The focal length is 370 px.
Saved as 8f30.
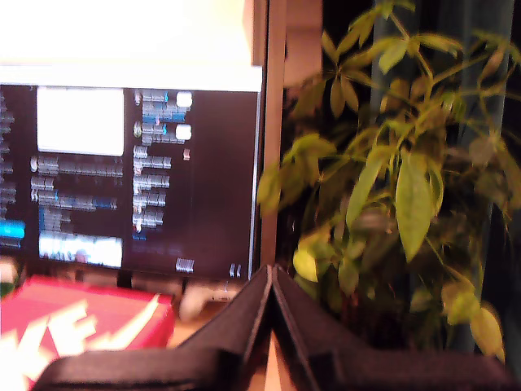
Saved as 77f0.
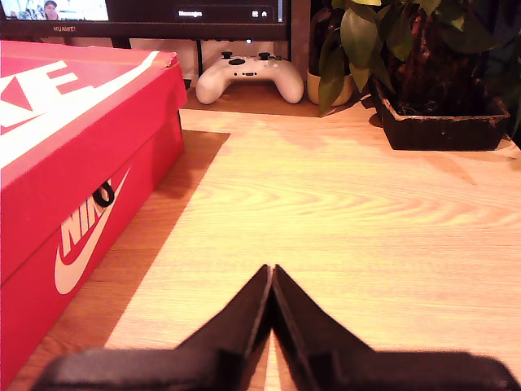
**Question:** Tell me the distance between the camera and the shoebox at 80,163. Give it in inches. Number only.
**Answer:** 9.9

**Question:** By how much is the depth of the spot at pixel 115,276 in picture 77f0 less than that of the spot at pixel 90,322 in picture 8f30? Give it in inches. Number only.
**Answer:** 6.5

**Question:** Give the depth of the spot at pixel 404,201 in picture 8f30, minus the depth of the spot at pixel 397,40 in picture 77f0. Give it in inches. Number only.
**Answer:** -3.2

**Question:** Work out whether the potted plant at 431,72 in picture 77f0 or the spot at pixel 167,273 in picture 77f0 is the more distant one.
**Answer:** potted plant at 431,72 in picture 77f0

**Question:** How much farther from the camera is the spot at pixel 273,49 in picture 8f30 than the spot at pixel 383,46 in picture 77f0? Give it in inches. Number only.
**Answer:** 5.3

